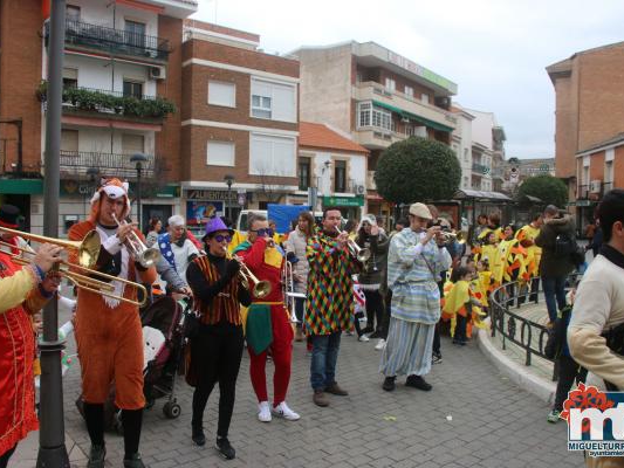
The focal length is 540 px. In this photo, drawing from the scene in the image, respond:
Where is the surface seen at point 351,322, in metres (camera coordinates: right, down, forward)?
(0.42, 0.93, 5.68)

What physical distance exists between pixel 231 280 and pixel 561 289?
21.1ft

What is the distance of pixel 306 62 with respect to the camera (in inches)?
1661

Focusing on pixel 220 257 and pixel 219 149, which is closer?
pixel 220 257

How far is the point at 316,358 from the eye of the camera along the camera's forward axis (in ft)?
18.2

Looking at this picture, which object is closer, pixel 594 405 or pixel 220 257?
pixel 594 405

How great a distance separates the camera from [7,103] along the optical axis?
2370cm

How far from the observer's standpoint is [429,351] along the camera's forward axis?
233 inches

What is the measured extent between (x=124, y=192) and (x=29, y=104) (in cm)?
2409

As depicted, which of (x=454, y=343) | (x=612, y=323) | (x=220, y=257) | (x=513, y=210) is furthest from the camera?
(x=513, y=210)

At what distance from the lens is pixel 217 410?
519 cm

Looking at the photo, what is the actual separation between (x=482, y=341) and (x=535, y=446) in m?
3.40

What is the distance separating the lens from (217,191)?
29.3 m

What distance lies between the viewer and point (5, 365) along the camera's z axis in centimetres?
267

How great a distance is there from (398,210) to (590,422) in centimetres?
2799

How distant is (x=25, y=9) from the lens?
78.8ft

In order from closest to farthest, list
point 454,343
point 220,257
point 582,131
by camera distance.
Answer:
1. point 220,257
2. point 454,343
3. point 582,131

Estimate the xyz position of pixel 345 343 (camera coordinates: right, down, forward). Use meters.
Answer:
(0.50, 1.63, 8.06)

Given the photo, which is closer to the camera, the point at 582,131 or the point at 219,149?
the point at 219,149

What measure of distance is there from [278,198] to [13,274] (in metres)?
28.5

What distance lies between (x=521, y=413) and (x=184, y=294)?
3.41m

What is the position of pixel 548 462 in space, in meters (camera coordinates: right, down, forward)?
(1.82, 1.76, 4.19)

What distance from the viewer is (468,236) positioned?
19.3 m
